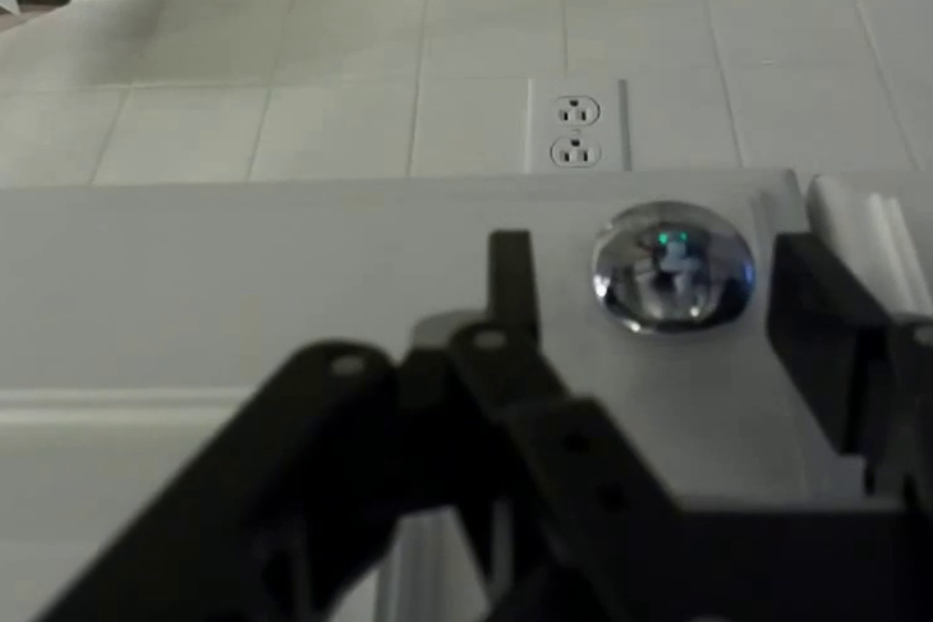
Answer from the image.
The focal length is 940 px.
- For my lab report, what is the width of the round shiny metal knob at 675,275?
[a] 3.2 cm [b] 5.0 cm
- [a]
